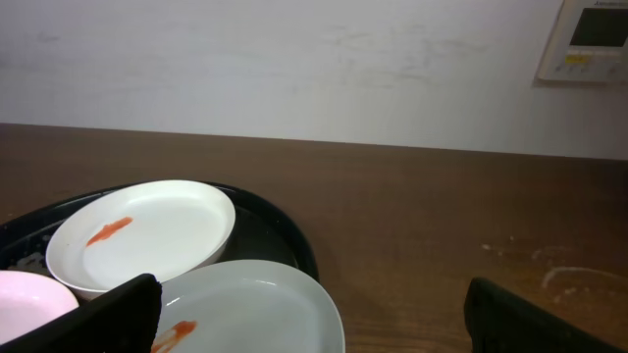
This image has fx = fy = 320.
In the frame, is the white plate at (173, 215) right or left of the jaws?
left
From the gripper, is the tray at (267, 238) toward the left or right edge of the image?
left
